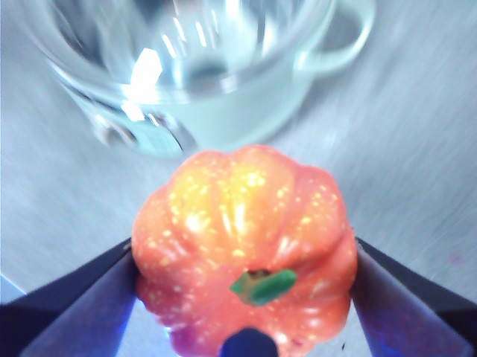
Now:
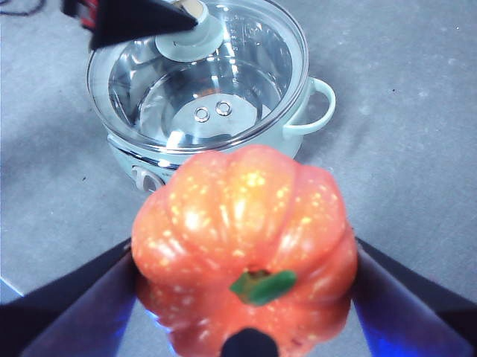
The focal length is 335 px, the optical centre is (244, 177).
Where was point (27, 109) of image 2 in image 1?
out of view
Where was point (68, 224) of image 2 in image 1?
[24, 174]
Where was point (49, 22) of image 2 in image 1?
out of view
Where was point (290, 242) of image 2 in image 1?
moved
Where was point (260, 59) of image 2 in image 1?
out of view
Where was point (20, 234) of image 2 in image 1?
out of view
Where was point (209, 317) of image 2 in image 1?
moved
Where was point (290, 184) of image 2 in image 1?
moved
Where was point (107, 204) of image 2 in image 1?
[70, 150]
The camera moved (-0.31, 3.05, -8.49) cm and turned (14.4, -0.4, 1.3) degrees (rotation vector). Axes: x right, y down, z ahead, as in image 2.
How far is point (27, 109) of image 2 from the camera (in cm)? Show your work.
In image 1: out of view, so can't triangulate
Depth ≈ 53.2 cm
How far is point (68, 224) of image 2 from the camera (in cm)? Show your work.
In image 1: (24, 174)
Lens distortion: small
Without the rotation = (24, 174) rotated by (-14.4, 0.4, -1.3) degrees = (21, 265)
Shift in x = 21 - 68 = -47 px
Pixels from centre = 21 - 244 = -223 px
Depth = (focal length * move right - pixels from centre * move ahead) / shift = (335 * (-0.31) - (-223) * (-8.49)) / (-47) = (-103.85 - 1893.27) / (-47) = -1997.12 / (-47) = 42.5 cm
